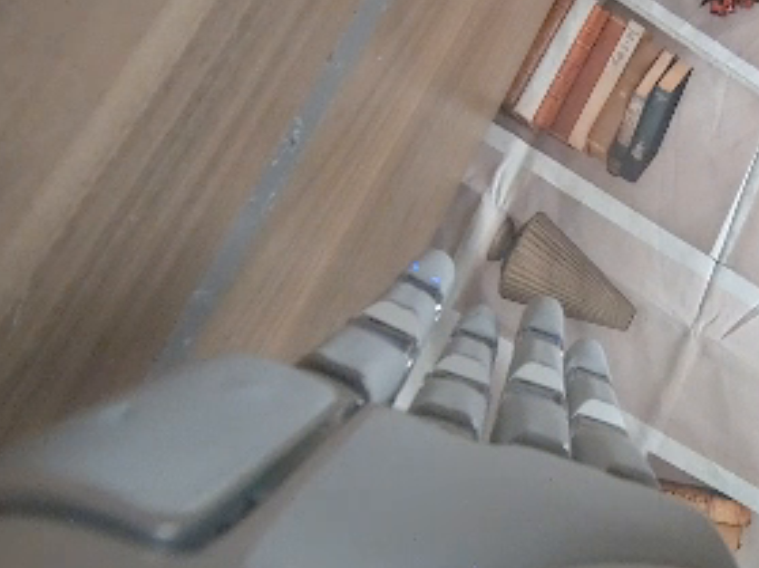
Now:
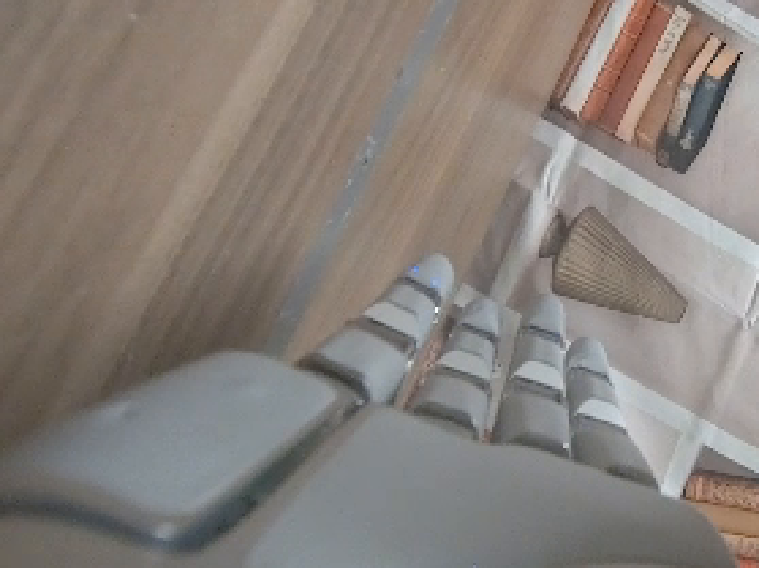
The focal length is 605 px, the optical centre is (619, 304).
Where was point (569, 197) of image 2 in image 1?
[520, 201]
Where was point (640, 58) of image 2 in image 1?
[594, 68]
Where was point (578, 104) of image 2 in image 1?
[530, 110]
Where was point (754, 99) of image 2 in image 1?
[705, 113]
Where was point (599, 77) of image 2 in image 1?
[553, 85]
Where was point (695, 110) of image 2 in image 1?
[646, 121]
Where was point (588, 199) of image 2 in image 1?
[539, 205]
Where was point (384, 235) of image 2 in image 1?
[317, 222]
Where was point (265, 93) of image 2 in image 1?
[176, 57]
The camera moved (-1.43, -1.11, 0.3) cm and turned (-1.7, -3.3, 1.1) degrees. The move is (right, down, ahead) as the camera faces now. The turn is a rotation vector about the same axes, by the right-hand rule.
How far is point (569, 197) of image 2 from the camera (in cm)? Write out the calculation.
Same point in image 1: (520, 201)
Lens distortion: small, but non-square pixels can throw off triangulation
Depth ≈ 52.0 cm
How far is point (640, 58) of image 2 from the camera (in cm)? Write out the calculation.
Same point in image 1: (594, 68)
Lens distortion: small, but non-square pixels can throw off triangulation
Depth ≈ 53.4 cm
